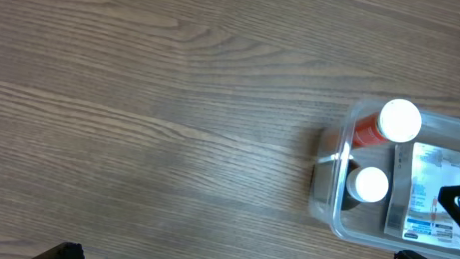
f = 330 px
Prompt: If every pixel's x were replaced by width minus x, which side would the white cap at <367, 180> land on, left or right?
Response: left

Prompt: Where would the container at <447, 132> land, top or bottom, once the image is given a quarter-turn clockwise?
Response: bottom

